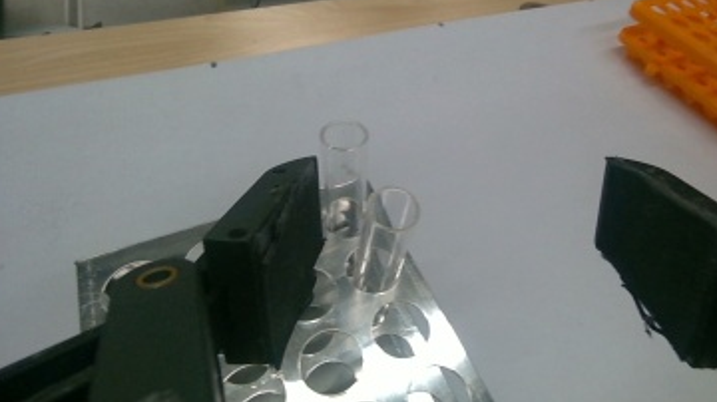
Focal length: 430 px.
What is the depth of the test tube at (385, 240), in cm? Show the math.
Real span ≈ 1.7 cm
Edges: (361, 234), (405, 245)
Apparent span = √((405 - 361)² + (245 - 234)²) = 45 px
Depth = focal length × real span / apparent span = 430 × 1.7 / 45 = 16.2 cm
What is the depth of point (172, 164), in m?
0.255
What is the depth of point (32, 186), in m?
0.232
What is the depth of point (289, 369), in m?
0.126
